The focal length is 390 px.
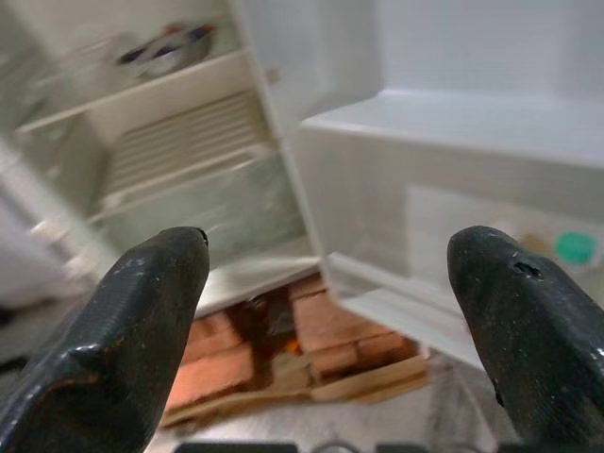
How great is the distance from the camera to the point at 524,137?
0.308m

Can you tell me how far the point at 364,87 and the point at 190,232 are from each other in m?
0.360

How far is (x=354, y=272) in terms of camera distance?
1.842 feet

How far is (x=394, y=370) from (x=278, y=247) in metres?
0.347

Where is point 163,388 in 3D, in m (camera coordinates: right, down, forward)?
(-0.028, 0.032, 0.076)

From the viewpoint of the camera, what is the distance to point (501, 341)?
0.257 ft

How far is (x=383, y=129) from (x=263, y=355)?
2.256 feet

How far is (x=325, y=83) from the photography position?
0.415 m

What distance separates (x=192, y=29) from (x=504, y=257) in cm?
63.5

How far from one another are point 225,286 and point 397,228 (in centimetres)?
41.3

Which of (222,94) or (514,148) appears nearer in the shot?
(514,148)

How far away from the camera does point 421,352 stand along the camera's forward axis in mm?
811

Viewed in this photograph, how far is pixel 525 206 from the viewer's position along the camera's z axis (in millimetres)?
364

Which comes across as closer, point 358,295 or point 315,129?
point 315,129

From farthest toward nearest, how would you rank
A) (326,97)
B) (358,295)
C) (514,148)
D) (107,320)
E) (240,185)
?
1. (240,185)
2. (358,295)
3. (326,97)
4. (514,148)
5. (107,320)

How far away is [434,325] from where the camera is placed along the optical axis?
0.530 metres

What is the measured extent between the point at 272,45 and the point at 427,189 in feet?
0.755

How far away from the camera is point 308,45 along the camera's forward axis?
0.391 metres

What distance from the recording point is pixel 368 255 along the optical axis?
58.3cm

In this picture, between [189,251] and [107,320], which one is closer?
[107,320]

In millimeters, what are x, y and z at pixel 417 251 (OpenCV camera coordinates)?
(157, 36, 533)

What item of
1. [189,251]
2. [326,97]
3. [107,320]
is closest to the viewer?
[107,320]

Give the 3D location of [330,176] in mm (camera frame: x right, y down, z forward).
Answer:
(33, -61, 477)
